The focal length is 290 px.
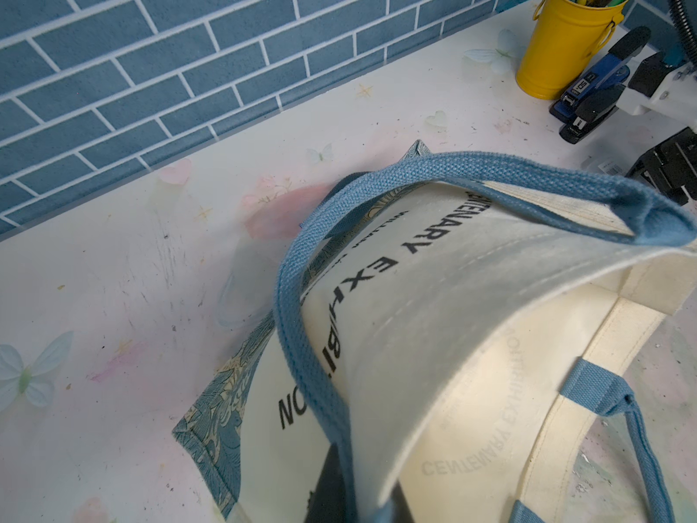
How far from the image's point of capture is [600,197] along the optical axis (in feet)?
0.39

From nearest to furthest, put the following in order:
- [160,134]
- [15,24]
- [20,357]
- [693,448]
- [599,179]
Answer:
[599,179], [693,448], [15,24], [20,357], [160,134]

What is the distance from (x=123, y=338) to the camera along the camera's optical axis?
0.38m

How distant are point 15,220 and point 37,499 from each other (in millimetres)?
385

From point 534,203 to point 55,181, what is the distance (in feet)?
2.09

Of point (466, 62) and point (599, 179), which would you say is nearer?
point (599, 179)

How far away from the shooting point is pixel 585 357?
0.775 ft

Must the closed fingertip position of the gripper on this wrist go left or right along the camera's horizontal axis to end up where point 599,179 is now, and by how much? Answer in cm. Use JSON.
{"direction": "right", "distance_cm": 9.8}

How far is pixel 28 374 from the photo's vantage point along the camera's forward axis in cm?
37.1

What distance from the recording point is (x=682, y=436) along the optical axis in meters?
0.29

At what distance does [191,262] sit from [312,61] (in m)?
0.36

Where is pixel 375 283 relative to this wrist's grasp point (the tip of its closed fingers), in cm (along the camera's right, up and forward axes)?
(0.8, 4.6, 3.1)

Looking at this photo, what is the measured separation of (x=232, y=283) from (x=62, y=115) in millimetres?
311

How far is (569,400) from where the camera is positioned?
0.795 ft

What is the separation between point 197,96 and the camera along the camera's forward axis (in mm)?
473

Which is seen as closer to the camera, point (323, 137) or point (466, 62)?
point (323, 137)

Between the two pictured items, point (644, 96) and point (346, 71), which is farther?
point (346, 71)

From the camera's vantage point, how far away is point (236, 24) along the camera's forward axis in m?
0.43

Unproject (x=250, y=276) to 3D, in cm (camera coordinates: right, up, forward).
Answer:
(-13.2, -2.1, 39.9)

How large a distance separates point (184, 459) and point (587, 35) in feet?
2.27

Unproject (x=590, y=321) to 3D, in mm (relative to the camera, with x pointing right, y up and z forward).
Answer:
(195, -46, 227)

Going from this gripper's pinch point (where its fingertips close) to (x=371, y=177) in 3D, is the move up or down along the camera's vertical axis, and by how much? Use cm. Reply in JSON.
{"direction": "up", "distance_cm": 9.8}

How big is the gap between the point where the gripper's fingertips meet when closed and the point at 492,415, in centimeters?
17.2

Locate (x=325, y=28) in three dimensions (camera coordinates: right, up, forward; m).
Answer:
(-0.035, 0.344, 0.484)

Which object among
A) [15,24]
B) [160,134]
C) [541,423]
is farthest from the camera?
[160,134]

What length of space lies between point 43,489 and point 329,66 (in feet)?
2.18

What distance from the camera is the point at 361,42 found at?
52.4 centimetres
